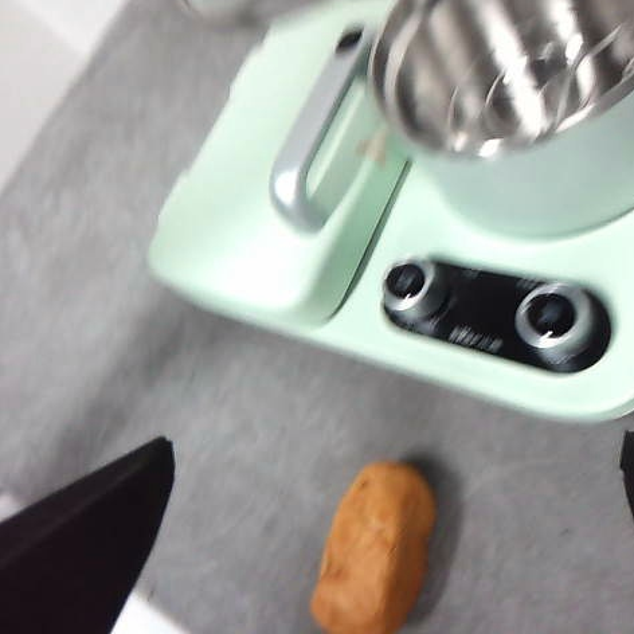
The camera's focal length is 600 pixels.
[request] Range to the potato? Measure in millimetres. Roughly is fine. Digits only.
[reply] 312
[request] Determine the lateral and vertical displacement of the end effector required to align it with the chrome handle at (288, 184) in the end effector's frame. Measure in millimetres. Roughly is fine.
[reply] 62 to the left / 14 up
[request] Move the end effector until it points at the potato — how far in each direction, sideways and vertical? Measure in millimetres. Roughly is fine.
[reply] 11 to the left / 159 down
